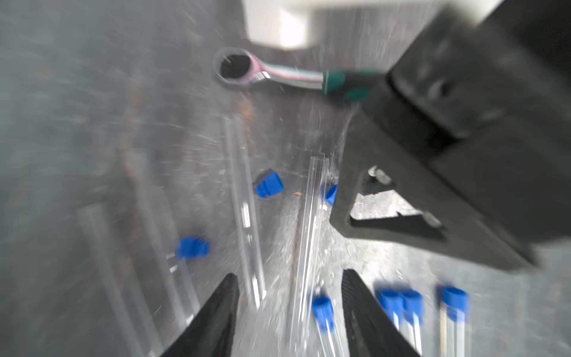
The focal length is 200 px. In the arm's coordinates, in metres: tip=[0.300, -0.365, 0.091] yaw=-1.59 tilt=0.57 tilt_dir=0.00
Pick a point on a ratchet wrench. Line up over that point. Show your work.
Ratchet wrench: pixel (278, 74)
Spot straight below the gripper: (289, 246)
Gap right in the picture ≈ -0.009 m
Gap up in the picture ≈ 0.134 m
Picture right, in the arm's axes = (cos(yaw), sin(yaw)) = (cos(-1.59), sin(-1.59)) = (-0.019, -1.000)
Picture up, in the arm's axes = (-sin(yaw), cos(yaw)) = (1.000, -0.019)
Move = gap right × picture right + gap up × picture up = -0.009 × (-0.019, -1.000) + 0.134 × (1.000, -0.019) = (0.134, 0.006) m
Goal = tip + move = (0.300, -0.365) + (0.134, 0.006) = (0.434, -0.359) m
Length of the move = √(0.134² + 0.006²) = 0.134 m
Lined up already (within 0.02 m)? 0.134 ≥ 0.02, so no
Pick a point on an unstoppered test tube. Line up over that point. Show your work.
Unstoppered test tube: pixel (305, 234)
Spot straight below the gripper: (289, 246)
Gap right in the picture ≈ 0.013 m
Gap up in the picture ≈ 0.009 m
Picture right, in the arm's axes = (cos(yaw), sin(yaw)) = (cos(-1.59), sin(-1.59)) = (-0.019, -1.000)
Picture up, in the arm's axes = (-sin(yaw), cos(yaw)) = (1.000, -0.019)
Move = gap right × picture right + gap up × picture up = 0.013 × (-0.019, -1.000) + 0.009 × (1.000, -0.019) = (0.009, -0.013) m
Goal = tip + move = (0.300, -0.365) + (0.009, -0.013) = (0.309, -0.378) m
Length of the move = √(0.009² + (-0.013)²) = 0.016 m
Lined up already (within 0.02 m)? 0.016 < 0.02, so yes
